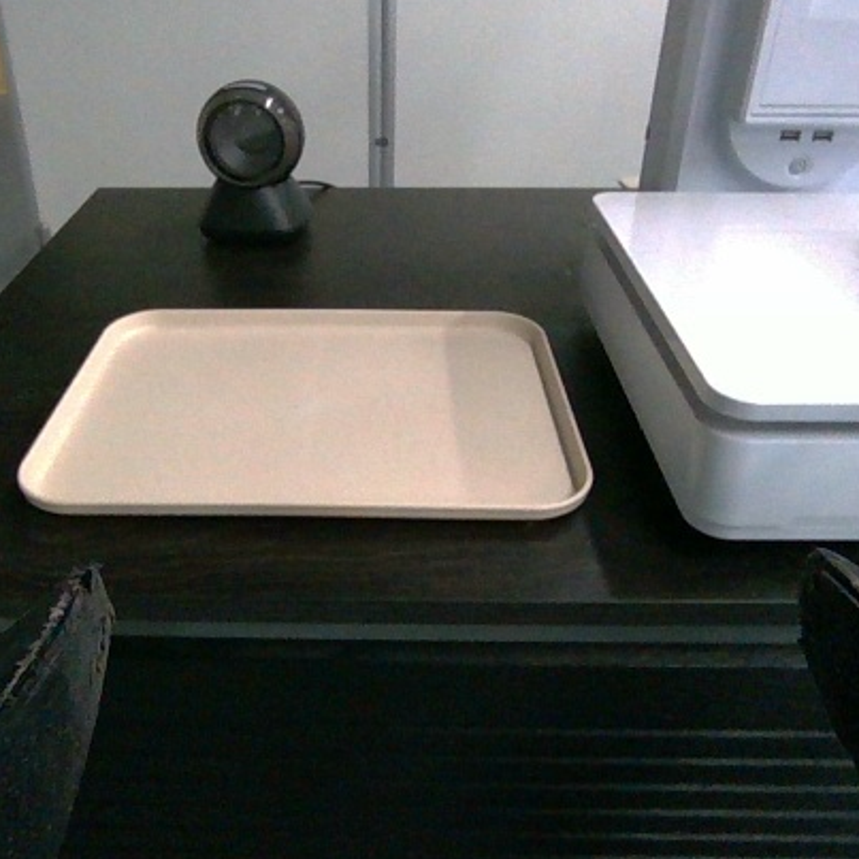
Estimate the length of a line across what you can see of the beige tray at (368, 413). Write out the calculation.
Physical span ~ 30.3 cm
Endpoints: (55, 409), (573, 416)
Span in pixels = sqrt((573 - 55)**2 + (416 - 409)**2) = 518 px
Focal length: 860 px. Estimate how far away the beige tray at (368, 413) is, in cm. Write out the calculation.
Depth = focal length * physical span / span in pixels = 860 * 30.3 / 518 = 50.3 cm
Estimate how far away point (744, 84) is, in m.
0.607
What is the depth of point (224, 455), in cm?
48.2
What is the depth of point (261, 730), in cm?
41.5
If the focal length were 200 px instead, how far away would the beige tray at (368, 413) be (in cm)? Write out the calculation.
Depth = focal length * physical span / span in pixels = 200 * 30.3 / 518 = 11.7 cm
